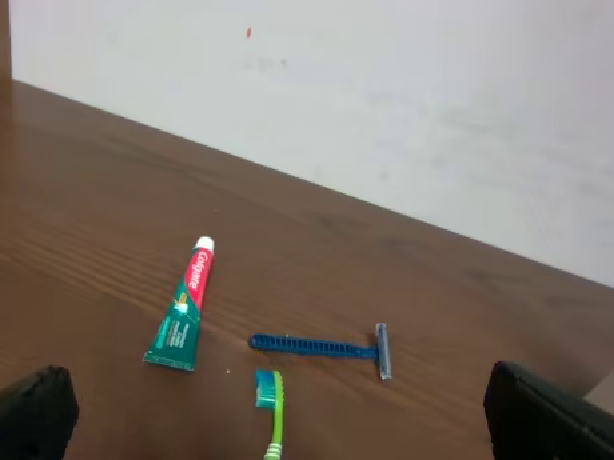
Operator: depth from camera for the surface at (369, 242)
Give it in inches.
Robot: 20.9
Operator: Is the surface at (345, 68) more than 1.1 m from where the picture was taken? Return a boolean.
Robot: false
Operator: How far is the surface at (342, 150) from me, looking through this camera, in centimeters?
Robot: 60.2
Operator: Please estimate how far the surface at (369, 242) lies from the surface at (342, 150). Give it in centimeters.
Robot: 14.6
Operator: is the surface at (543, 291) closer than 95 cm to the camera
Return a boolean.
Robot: true
